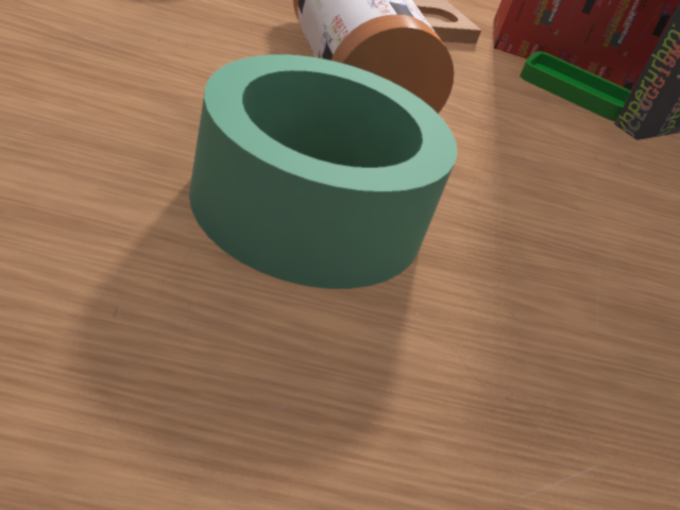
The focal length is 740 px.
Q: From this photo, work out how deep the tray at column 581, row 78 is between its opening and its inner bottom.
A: 0.3 inches
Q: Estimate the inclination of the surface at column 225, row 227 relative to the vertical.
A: 0°
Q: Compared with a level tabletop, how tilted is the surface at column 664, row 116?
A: 90°
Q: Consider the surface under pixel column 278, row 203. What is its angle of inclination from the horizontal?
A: 90°
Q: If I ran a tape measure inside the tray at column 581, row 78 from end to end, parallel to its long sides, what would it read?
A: 2.8 inches
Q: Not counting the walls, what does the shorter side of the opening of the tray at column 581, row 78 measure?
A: 1.3 inches
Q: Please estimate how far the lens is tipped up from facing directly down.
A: 53°
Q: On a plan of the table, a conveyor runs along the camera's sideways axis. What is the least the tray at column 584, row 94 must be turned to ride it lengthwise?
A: 31°
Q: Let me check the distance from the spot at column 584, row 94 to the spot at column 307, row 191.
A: 12.2 inches
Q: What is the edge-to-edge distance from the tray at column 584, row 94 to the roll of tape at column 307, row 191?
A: 8.0 inches
